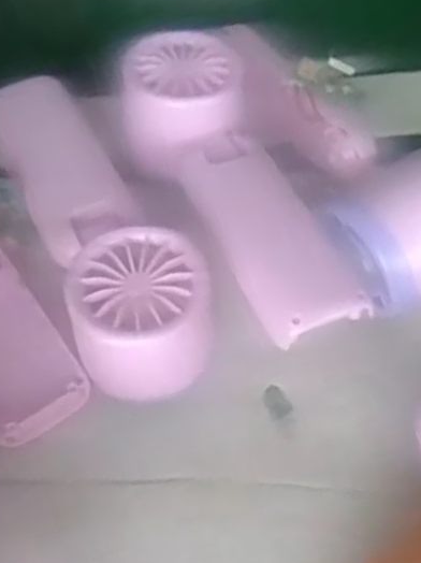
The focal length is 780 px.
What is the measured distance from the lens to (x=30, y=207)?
0.337 metres

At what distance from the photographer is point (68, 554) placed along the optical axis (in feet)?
0.985

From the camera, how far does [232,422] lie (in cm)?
32.7

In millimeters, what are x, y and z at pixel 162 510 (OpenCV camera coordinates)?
(-19, 90, 308)

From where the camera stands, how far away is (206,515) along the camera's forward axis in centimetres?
30.7

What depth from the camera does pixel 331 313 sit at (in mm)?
301

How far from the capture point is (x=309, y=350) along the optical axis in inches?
13.58

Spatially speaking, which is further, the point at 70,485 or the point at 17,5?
the point at 17,5

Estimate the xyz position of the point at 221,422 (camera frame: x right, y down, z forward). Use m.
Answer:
(0.005, 0.059, 0.327)

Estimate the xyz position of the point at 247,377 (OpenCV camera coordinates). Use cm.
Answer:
(1.6, 4.2, 33.8)

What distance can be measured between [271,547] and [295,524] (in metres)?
0.013

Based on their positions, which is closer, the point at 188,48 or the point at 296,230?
the point at 296,230

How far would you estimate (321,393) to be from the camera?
33.4cm

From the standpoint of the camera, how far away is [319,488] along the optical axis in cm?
30.6

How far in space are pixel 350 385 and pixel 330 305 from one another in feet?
0.165

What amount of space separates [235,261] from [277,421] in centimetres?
7.1

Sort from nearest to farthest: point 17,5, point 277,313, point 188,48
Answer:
point 277,313 → point 188,48 → point 17,5

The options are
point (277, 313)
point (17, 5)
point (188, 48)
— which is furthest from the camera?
point (17, 5)

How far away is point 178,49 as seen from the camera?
360mm

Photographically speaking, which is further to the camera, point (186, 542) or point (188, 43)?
point (188, 43)

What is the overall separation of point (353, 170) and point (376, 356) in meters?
0.081

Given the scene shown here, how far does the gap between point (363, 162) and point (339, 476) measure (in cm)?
13.2

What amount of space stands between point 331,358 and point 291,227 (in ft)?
0.217
